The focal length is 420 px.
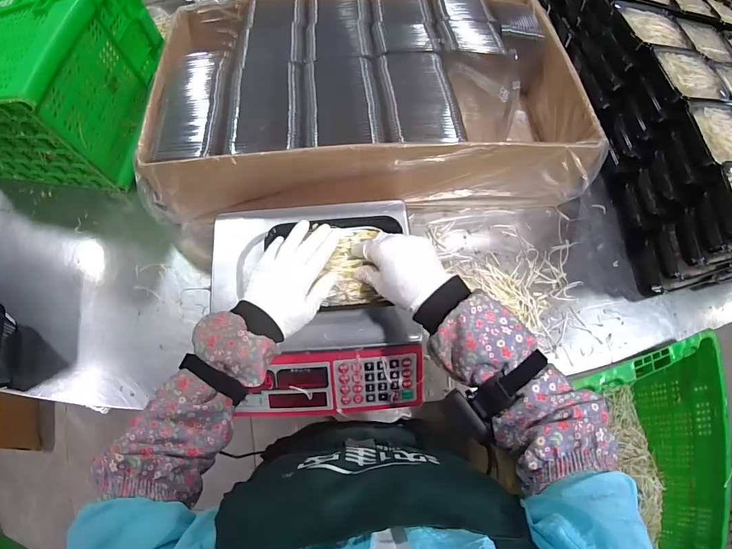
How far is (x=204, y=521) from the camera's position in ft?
0.97

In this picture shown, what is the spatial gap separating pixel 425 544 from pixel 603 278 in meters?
0.64

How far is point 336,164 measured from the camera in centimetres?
58.3

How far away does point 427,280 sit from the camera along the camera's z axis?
0.45 meters

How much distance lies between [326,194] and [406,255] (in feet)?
0.80

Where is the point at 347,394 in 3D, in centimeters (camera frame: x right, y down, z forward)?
(-2.4, 17.5, 59.5)

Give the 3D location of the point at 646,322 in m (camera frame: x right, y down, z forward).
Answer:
(0.555, 0.108, 0.689)

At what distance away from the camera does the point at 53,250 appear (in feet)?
2.23

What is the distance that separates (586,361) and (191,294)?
69.9cm

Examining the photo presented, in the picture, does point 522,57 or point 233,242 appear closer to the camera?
point 233,242

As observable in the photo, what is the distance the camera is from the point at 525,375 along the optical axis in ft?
1.30

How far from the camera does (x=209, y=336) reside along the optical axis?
0.41 metres

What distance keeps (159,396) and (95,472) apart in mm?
111

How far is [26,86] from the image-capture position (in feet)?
1.34

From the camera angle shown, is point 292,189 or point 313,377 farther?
point 292,189

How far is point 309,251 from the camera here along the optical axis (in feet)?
1.70

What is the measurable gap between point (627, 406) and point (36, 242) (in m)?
1.39

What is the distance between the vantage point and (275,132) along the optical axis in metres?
0.57

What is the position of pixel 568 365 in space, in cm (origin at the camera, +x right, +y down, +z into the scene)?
(35.3, 16.2, 65.9)

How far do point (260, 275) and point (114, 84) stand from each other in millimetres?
489
